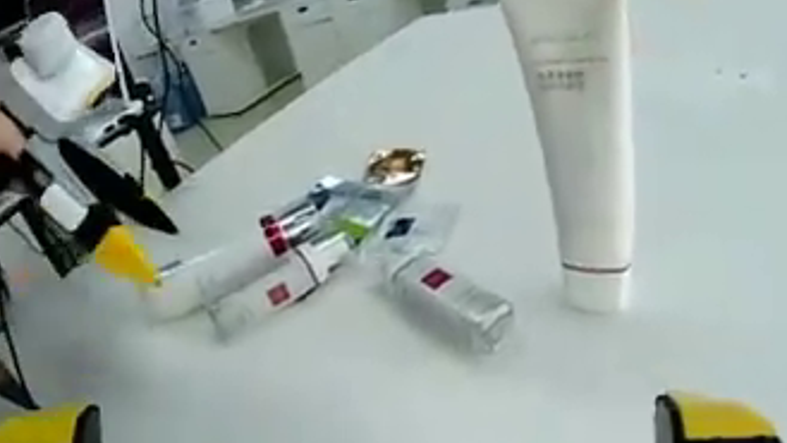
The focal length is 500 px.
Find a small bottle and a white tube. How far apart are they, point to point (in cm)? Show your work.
Small bottle: at (312, 264), depth ≈ 36.9 cm
White tube: at (565, 20), depth ≈ 20.7 cm
Difference in the image plane ≈ 18.8 cm
Depth difference = 36.9 - 20.7 = 16.2 cm
Straight-line distance = √(difference in the image plane² + depth difference²) = √(18.8² + 16.2²) = 24.8 cm
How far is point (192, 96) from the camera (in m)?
3.964
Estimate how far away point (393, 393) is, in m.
0.267
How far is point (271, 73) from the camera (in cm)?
401.3
